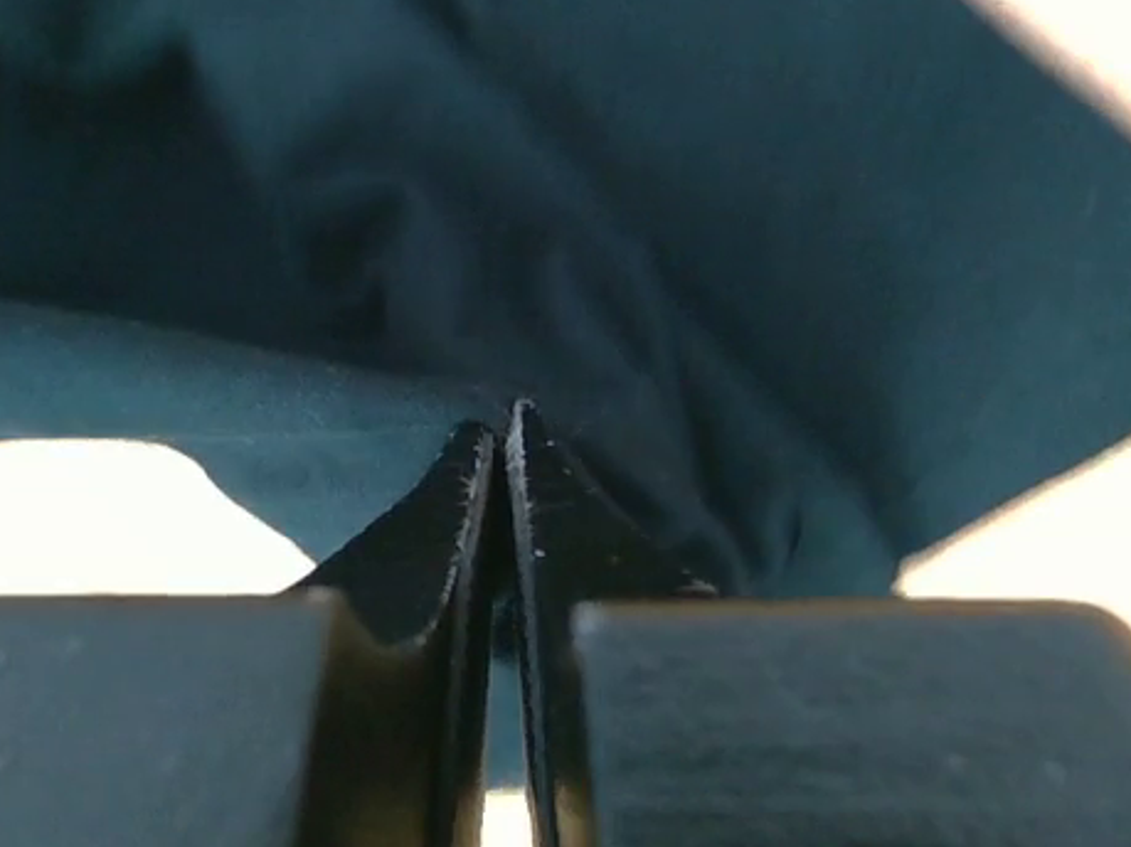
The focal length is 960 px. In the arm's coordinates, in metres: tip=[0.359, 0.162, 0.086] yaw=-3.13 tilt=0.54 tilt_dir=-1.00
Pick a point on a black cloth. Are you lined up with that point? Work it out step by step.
Black cloth: pixel (267, 92)
Where the gripper would land: (590, 291)
Error right in the image ≈ -0.072 m
Error up in the image ≈ 0.037 m
Image right, in the arm's axes = (cos(yaw), sin(yaw)) = (cos(-3.13), sin(-3.13)) = (-1.000, -0.012)
Image up, in the arm's axes = (-sin(yaw), cos(yaw)) = (0.012, -1.000)
Move = error right × image right + error up × image up = -0.072 × (-1.000, -0.012) + 0.037 × (0.012, -1.000) = (0.072, -0.036) m
Target = tip + move = (0.359, 0.162) + (0.072, -0.036) = (0.431, 0.126) m
Length of the move = √(0.072² + (-0.036)²) = 0.080 m
Lined up (within 0.02 m)? 0.080 ≥ 0.02, so no
